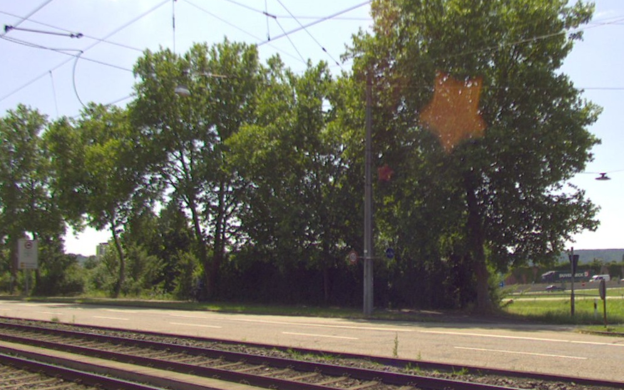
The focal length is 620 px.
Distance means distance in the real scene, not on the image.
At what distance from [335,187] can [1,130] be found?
3827cm

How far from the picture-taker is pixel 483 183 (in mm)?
31811

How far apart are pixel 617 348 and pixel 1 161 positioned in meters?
59.5

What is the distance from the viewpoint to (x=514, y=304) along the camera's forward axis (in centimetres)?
3661

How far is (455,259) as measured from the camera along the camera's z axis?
3710cm

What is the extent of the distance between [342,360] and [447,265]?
27.2 m

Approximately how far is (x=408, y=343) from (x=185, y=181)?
3245cm

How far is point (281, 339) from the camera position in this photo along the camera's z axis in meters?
16.7

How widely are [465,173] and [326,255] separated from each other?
12.4 metres

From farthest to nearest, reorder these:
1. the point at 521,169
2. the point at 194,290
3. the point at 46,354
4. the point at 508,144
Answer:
the point at 194,290
the point at 521,169
the point at 508,144
the point at 46,354

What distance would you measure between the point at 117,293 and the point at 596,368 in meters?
49.8

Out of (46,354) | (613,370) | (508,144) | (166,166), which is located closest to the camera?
(613,370)

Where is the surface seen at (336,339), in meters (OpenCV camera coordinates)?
(0.67, 3.82, 16.77)

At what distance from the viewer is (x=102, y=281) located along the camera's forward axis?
219 feet

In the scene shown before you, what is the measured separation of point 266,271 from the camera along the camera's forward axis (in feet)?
144

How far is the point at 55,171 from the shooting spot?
60.7 metres

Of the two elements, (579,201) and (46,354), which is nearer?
(46,354)

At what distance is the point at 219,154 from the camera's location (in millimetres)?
43433

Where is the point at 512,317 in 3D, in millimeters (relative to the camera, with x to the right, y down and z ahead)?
(10509, 6182, 31414)

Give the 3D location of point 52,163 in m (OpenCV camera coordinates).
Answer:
(-21.18, -2.36, 54.91)

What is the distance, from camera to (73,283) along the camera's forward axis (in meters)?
59.1

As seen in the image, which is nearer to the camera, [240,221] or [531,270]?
[531,270]

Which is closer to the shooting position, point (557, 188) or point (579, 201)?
point (579, 201)
